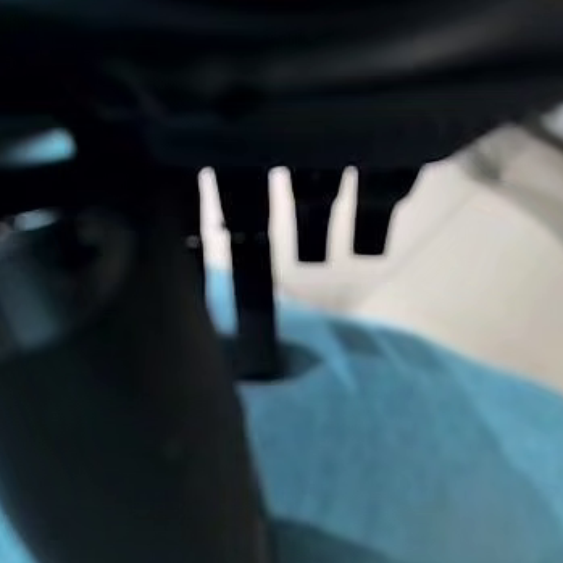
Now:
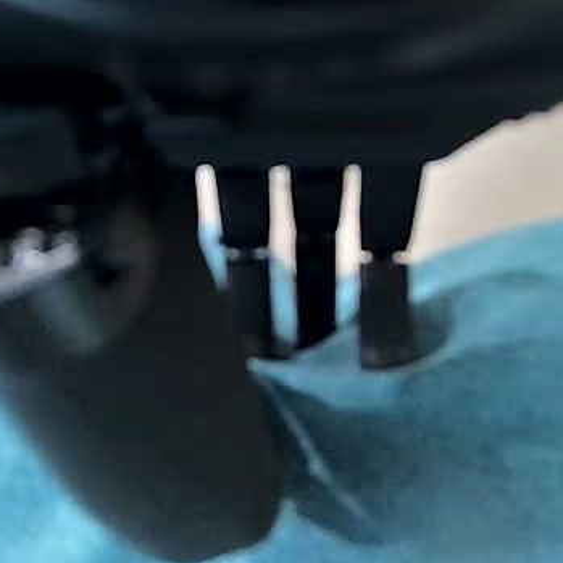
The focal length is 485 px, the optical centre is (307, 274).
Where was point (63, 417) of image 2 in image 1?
on the gripper
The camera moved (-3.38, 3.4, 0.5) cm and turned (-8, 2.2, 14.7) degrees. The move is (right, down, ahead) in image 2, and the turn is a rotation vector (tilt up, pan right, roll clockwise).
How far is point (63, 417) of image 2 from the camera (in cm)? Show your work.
Match in image 1: it moves with the camera, so can't triangulate
Depth by eye ≈ 6.6 cm
